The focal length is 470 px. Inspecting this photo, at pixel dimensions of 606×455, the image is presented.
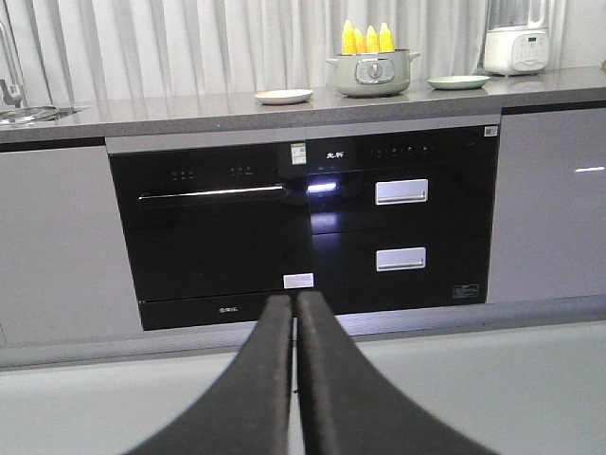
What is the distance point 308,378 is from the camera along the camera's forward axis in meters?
0.092

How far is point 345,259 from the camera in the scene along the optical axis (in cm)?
157.0

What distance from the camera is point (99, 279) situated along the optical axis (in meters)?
1.512

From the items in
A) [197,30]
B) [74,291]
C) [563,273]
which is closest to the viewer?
[74,291]

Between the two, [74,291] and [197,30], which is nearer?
[74,291]

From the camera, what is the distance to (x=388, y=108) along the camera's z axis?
1.394 m

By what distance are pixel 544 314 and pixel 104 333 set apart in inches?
60.85

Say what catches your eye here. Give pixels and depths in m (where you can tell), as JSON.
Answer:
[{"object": "pale green plate", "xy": [456, 82]}, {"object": "white plate", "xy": [282, 95], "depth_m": 1.608}, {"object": "grey-green pot", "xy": [374, 77], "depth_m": 1.439}]

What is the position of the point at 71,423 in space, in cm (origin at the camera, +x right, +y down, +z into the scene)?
(-63.1, 61.7, 136.6)

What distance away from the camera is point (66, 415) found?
1394 mm

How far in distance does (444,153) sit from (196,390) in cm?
106.0

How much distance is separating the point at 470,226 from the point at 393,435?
158.7cm

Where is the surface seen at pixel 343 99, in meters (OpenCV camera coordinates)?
(0.170, -0.357, 1.531)

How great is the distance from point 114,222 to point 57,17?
37.09 inches

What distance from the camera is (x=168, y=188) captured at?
142.5 cm

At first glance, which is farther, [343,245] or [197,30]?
[197,30]

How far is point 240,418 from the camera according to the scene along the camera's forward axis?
0.225 feet

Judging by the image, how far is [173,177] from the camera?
1416 millimetres
